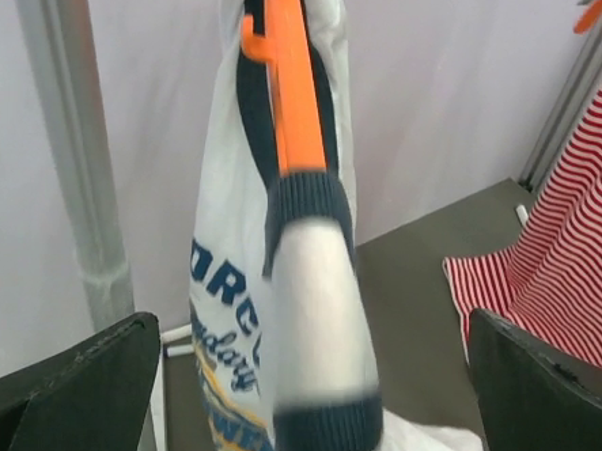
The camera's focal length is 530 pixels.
Operator: Judging by depth only, is the spot at pixel x=109, y=420 nearer to the viewer than the spot at pixel x=11, y=222? (Y/N)
Robot: Y
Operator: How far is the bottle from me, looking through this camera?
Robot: I don't see any bottle in this image.
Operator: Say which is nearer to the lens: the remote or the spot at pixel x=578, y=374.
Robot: The camera can't see the remote from here.
Operator: Work out how far the grey upright post is from the camera's viewpoint.
Robot: ~18.2 centimetres
